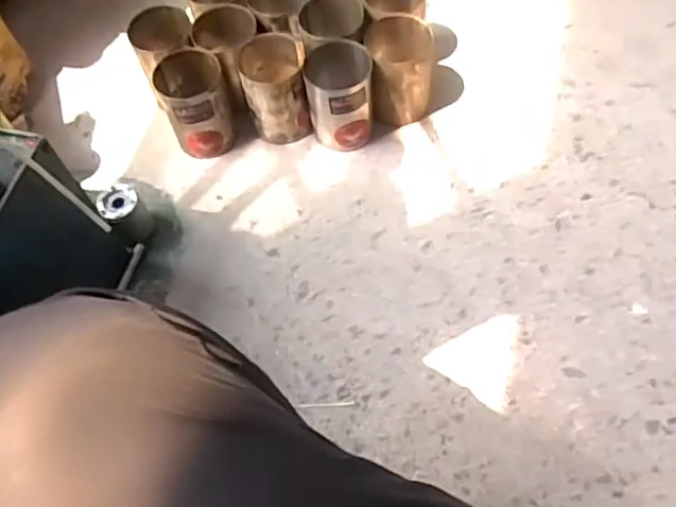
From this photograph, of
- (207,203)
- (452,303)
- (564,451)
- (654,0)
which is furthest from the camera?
(654,0)

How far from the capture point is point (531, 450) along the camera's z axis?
0.747 m

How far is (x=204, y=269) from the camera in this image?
2.910 feet

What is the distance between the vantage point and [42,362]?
32.0 centimetres

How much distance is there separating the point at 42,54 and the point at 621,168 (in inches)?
35.94

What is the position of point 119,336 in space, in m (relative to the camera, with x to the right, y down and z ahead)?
(-0.108, 0.041, 0.331)

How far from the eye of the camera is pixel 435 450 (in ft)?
2.518

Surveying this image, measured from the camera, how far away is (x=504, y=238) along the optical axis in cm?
88.0

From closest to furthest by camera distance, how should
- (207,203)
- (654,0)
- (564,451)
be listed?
1. (564,451)
2. (207,203)
3. (654,0)

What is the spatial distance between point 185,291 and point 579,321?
50.3 centimetres

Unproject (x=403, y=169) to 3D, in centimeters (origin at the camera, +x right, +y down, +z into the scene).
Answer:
(9.2, -11.8, 93.8)

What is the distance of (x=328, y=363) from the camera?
32.41 inches

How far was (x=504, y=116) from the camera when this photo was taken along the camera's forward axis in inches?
38.76

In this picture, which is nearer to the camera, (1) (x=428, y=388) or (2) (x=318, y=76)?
(1) (x=428, y=388)

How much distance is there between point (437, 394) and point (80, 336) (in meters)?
0.535

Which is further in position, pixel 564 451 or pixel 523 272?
pixel 523 272

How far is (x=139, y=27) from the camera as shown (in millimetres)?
936

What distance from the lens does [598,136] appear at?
0.944m

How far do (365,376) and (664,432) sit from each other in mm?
344

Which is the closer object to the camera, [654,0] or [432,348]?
[432,348]

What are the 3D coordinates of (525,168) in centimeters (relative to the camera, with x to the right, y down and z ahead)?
(26.1, -11.9, 93.0)

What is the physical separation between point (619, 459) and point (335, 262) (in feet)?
1.337

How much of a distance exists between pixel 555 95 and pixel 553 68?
0.185 feet
